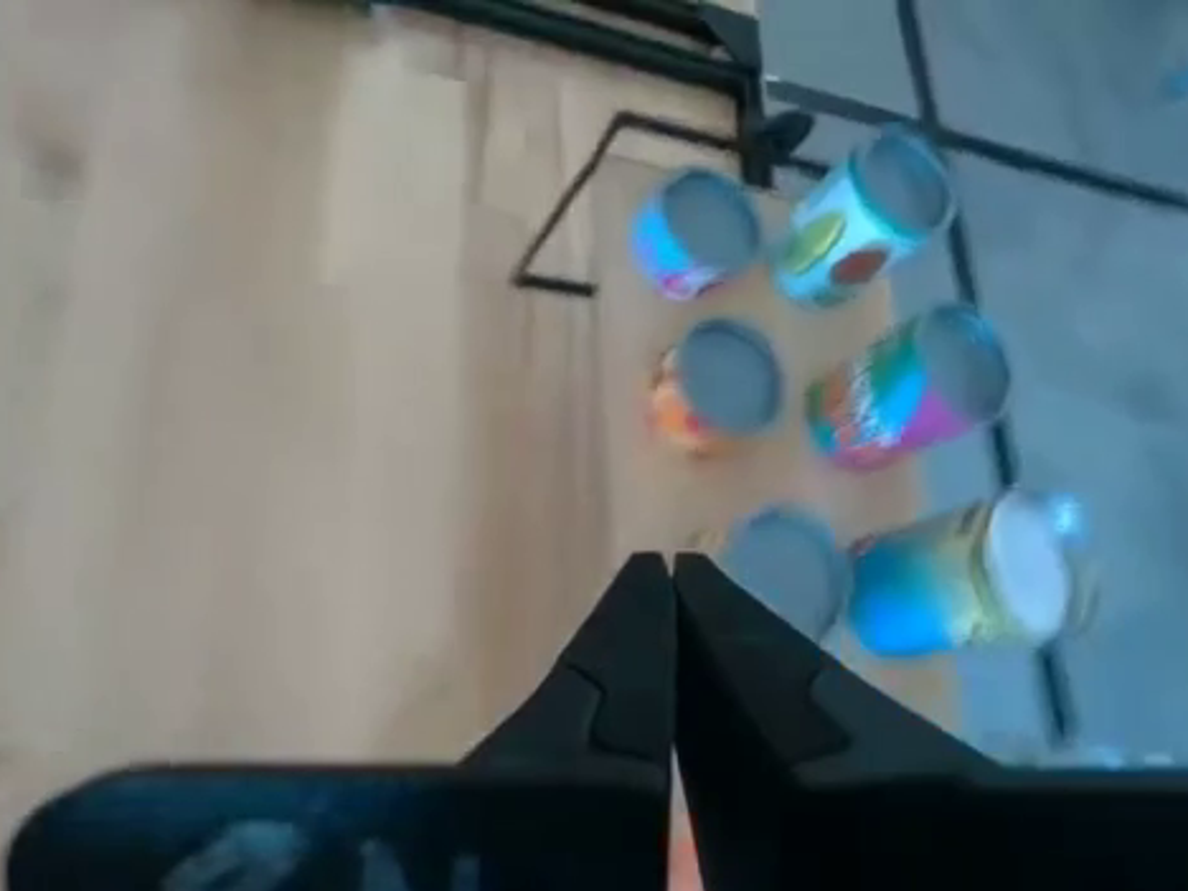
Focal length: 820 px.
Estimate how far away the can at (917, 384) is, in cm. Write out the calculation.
Actual size ≈ 10.5 cm
Edge pixels: (809, 435), (1000, 346)
Apparent size = √((1000 - 809)² + (435 - 346)²) = 211 px
Depth = focal length · actual size / apparent size = 820 · 10.5 / 211 = 40.8 cm
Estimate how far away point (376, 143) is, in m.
0.585
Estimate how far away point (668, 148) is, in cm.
68.5
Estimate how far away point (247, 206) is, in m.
0.535
